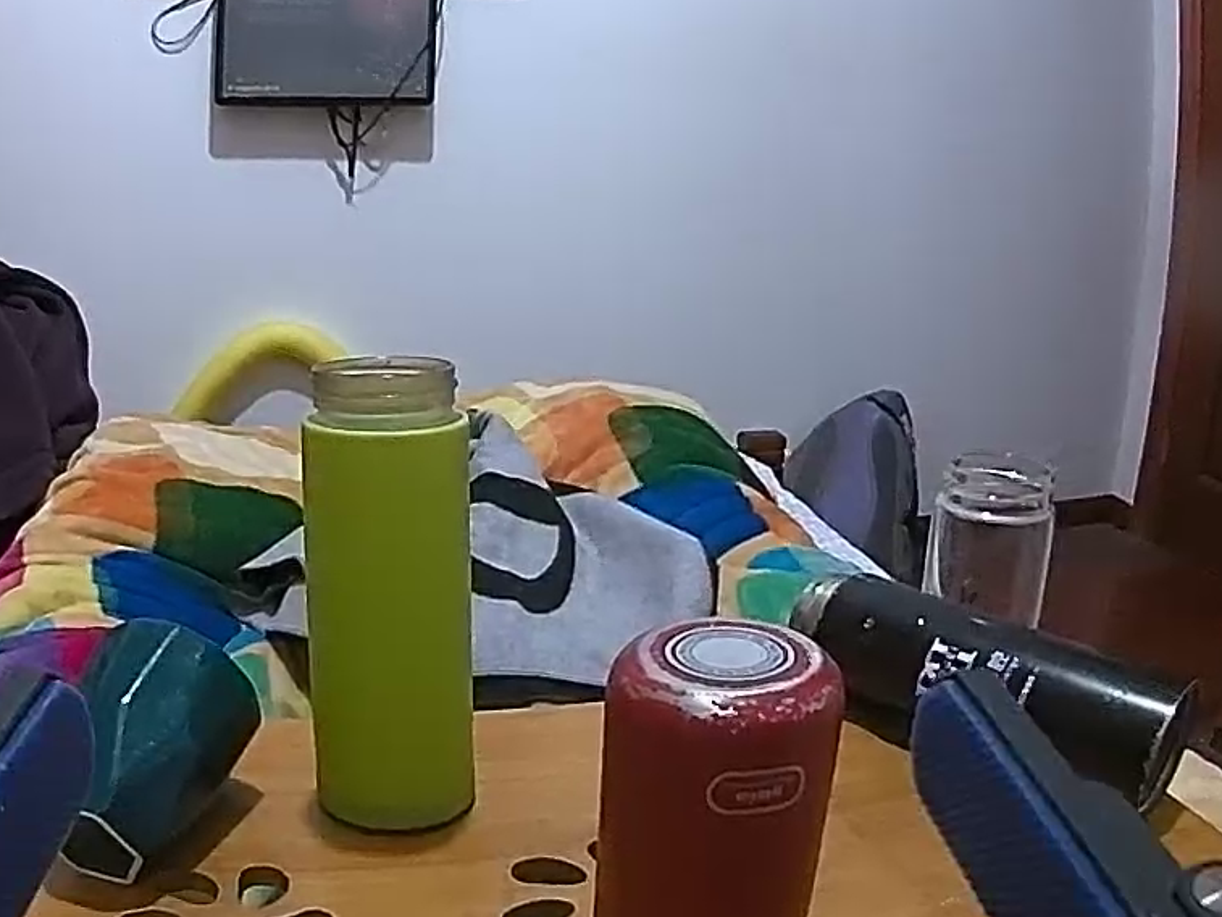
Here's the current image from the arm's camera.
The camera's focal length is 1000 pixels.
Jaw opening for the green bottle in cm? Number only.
5.9
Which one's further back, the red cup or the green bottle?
green bottle
